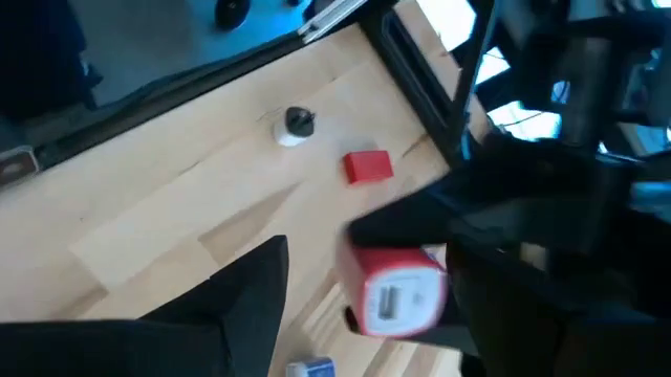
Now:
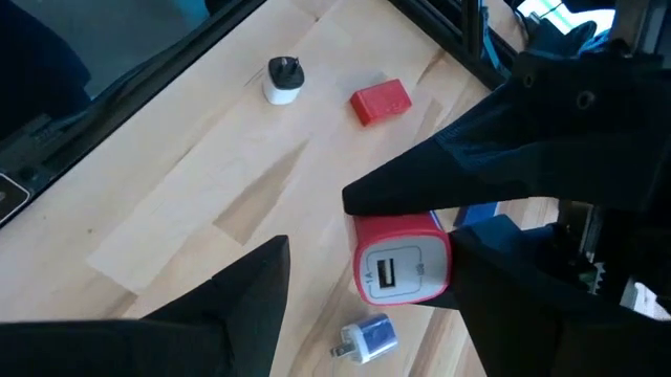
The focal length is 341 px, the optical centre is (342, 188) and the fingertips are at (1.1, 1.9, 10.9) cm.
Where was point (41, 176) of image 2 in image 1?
[50, 154]
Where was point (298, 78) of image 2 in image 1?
[308, 129]
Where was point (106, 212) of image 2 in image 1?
[101, 204]
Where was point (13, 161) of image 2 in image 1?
[38, 136]
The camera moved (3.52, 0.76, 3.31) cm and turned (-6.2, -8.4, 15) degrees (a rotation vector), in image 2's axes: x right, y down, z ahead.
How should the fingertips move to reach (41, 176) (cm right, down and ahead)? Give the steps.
Match in image 1: (50, 154)
Lens distortion: small
With the camera's turn undone = (50, 154) rotated by (6.2, 8.4, -15) degrees = (123, 186)
Disparity in x = 123 - 41 = 82 px
Pixels from centre = 123 - 342 = -219 px
Depth = (focal length * move right - pixels from centre * move ahead) / disparity = (341 * 3.52 - (-219) * 3.31) / 82 = (1200.32 - (-724.89)) / 82 = 1925.21 / 82 = 23.5 cm
Right of the camera: about -21.1 cm
Down from the camera: about -0.8 cm
Offset = (right, down, depth) - fingertips = (-21.1, -0.8, 23.5) - (1.1, 1.9, 10.9) = (-22.2, -2.7, 12.6) cm
Between the fingers? no
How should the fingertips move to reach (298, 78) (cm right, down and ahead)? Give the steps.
Match in image 1: (308, 129)
Lens distortion: small
With the camera's turn undone = (308, 129) rotated by (6.2, 8.4, -15) degrees = (338, 96)
Disparity in x = 338 - 298 = 40 px
Pixels from centre = 338 - 342 = -4 px
Depth = (focal length * move right - pixels from centre * move ahead) / disparity = (341 * 3.52 - (-4) * 3.31) / 40 = (1200.32 - (-13.24)) / 40 = 1213.56 / 40 = 30.3 cm
Right of the camera = (x - centre x) * depth / focal length = (298 - 342) * 30.3 / 341 = -3.9 cm
Down from the camera = (y - centre y) * depth / focal length = (78 - 188) * 30.3 / 341 = -9.8 cm
Offset = (right, down, depth) - fingertips = (-3.9, -9.8, 30.3) - (1.1, 1.9, 10.9) = (-5.0, -11.7, 19.4) cm
Between the fingers? no
